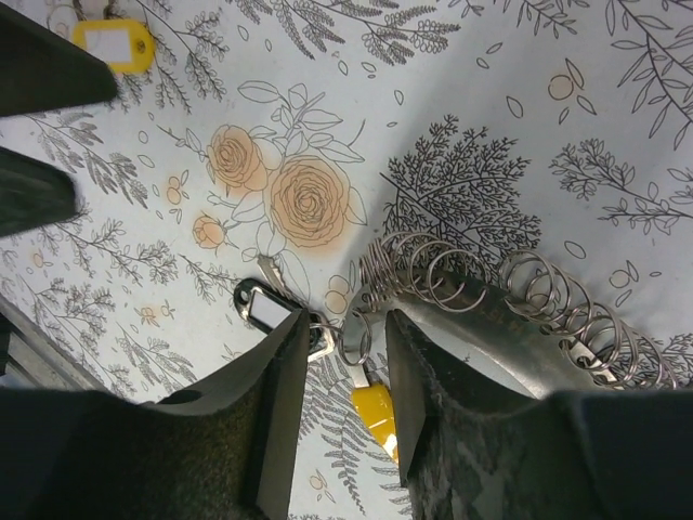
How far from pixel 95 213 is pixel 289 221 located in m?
0.126

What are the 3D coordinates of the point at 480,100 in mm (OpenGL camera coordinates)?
(44, 55, -141)

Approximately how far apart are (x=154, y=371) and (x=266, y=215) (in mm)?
128

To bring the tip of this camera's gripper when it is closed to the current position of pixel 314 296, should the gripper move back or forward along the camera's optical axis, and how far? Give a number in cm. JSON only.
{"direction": "forward", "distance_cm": 3.8}

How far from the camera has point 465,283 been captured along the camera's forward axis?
0.509 ft

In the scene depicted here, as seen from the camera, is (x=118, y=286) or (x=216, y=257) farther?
(x=118, y=286)

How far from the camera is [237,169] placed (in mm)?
188

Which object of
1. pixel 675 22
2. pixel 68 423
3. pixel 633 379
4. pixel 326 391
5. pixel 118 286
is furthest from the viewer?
pixel 118 286

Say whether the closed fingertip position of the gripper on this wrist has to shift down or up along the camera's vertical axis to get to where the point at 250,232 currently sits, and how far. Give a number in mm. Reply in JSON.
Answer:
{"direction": "up", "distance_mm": 33}

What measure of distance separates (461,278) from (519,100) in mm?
63

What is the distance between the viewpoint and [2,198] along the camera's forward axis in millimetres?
98

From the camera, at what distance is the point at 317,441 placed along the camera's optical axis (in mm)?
207

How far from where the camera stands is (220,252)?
20.3 centimetres

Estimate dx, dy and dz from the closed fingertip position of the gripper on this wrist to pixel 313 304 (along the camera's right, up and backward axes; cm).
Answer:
(-1.6, 0.1, -3.9)

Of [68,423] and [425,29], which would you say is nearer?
[68,423]

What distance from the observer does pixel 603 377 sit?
0.142 m

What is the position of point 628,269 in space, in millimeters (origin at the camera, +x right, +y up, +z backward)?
(90, -1, -135)

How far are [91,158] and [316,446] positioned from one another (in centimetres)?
19.1

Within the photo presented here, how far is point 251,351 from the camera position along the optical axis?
0.103 m

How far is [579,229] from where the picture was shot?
0.139 metres

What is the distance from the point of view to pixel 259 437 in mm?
66

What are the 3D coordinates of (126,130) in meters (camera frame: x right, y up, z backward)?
(-0.112, 0.067, -0.209)

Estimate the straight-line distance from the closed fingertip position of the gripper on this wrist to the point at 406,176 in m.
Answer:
0.057

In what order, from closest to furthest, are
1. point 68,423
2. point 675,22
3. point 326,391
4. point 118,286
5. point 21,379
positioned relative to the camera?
point 68,423
point 675,22
point 326,391
point 118,286
point 21,379

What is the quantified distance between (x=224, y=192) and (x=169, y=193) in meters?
0.034

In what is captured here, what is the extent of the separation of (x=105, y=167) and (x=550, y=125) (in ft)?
0.695
